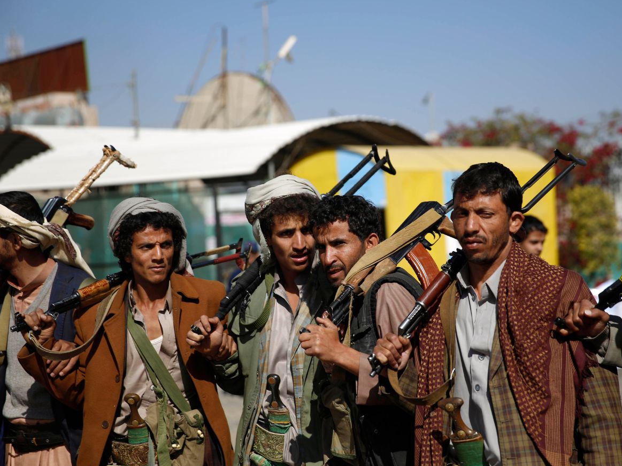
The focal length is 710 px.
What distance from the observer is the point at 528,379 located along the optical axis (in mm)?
2414

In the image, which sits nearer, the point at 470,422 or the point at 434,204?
the point at 470,422

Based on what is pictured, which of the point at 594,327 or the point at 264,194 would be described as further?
the point at 264,194

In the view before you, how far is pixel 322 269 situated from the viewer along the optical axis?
3.43 metres

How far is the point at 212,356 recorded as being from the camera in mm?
3316

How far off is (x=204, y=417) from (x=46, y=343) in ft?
2.68

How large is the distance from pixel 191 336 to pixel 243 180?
34.5 feet

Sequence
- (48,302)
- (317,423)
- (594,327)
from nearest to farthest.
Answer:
(594,327) < (317,423) < (48,302)

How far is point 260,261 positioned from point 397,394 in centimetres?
114

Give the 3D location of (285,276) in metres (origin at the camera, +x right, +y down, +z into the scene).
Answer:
(-0.12, 0.21, 3.50)

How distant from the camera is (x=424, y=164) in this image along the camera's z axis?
39.5 feet

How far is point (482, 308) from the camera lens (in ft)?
8.67

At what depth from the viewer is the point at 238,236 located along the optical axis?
13533mm

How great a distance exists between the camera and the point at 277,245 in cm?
344

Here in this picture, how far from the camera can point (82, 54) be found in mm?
29934

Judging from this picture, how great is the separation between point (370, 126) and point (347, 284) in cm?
1235

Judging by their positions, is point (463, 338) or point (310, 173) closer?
point (463, 338)

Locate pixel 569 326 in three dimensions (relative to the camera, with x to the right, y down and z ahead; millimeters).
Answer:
(891, 321, 2410)

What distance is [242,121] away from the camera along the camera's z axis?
2136cm

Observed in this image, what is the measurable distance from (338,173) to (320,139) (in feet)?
13.8

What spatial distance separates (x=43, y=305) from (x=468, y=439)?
2361mm

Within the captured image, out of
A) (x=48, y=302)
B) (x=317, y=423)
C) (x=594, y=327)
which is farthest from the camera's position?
(x=48, y=302)

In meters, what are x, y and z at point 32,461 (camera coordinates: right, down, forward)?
(-1.44, 1.18, 3.69)
